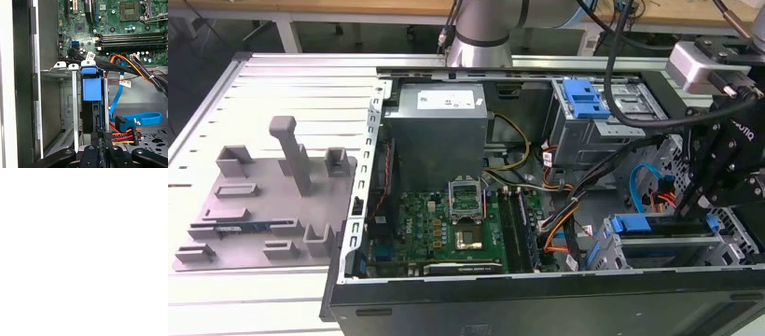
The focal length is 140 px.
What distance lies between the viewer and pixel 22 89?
0.157 m

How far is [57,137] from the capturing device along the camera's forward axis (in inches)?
10.77

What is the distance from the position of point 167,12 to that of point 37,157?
0.336 meters

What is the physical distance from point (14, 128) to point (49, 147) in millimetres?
179

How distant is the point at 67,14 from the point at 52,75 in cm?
15.6

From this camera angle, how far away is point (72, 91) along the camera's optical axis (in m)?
0.325

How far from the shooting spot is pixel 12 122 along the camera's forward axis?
0.348 meters

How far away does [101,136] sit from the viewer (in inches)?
6.25

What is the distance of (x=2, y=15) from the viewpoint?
0.353 m

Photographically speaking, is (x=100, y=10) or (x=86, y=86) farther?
(x=100, y=10)

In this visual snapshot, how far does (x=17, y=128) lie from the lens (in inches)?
6.20

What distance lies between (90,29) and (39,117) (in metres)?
0.225

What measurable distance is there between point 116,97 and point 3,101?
0.278m

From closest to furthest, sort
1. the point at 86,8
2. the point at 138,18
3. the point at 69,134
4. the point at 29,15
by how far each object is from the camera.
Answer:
the point at 29,15, the point at 86,8, the point at 69,134, the point at 138,18

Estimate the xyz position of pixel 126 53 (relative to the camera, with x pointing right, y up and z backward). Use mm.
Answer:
(91, 64, -290)

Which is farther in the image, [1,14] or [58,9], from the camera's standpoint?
[1,14]

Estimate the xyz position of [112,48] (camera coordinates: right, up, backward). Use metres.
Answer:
(0.059, 0.073, -0.283)

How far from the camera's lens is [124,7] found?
0.298 m

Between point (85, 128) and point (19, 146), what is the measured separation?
0.076m

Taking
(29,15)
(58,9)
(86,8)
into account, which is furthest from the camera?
(58,9)

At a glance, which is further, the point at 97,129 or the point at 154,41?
the point at 154,41

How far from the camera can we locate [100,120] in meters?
0.169

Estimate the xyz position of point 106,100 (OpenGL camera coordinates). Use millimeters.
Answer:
(28, -21, -173)
